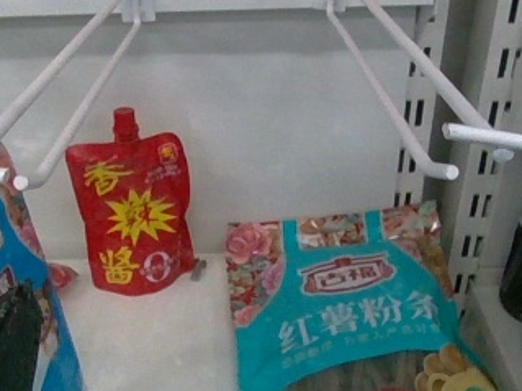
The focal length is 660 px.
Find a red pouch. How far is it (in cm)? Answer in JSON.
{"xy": [128, 180], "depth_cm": 54.6}
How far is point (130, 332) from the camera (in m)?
0.550
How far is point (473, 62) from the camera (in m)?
0.585
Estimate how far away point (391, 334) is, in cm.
47.3
